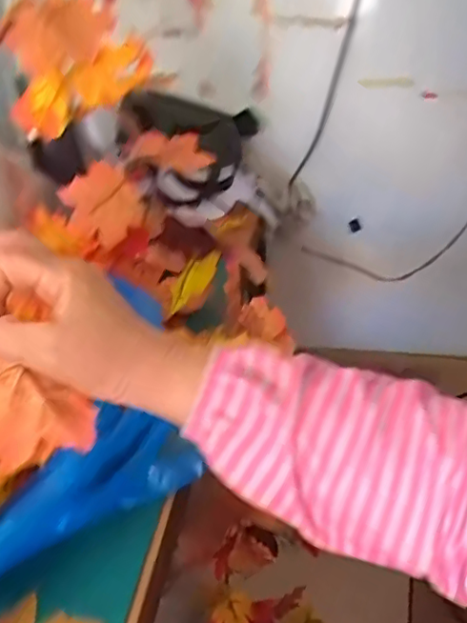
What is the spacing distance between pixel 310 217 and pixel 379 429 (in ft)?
2.835

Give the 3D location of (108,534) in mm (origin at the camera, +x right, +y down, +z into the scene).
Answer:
(-95, 169, 448)

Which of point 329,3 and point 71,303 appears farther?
point 329,3

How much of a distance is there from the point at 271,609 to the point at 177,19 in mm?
1093

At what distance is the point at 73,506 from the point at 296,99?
0.952 metres

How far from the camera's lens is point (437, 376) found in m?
1.295

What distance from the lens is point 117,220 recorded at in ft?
2.119

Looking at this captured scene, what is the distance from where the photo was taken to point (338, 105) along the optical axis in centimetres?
117.9

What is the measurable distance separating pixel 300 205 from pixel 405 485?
2.872 ft

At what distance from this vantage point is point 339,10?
1106mm

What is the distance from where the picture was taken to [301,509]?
1.109 ft

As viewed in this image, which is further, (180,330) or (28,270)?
(180,330)

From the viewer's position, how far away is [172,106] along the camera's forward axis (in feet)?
3.269

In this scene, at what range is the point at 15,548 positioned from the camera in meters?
0.380

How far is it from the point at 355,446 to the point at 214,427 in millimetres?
79

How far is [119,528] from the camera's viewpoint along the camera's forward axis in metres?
0.454

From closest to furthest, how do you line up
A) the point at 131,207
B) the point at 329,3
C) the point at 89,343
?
the point at 89,343 < the point at 131,207 < the point at 329,3

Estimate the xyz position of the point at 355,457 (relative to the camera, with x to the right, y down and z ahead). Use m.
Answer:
(0.068, 0.082, 0.327)

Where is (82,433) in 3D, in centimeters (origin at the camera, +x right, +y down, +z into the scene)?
(-9.6, 7.8, 38.2)

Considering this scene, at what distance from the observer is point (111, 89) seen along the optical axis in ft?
1.892

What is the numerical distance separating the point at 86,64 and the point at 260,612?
97.3cm

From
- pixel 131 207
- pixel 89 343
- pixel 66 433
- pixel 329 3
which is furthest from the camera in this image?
pixel 329 3

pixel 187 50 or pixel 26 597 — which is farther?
pixel 187 50
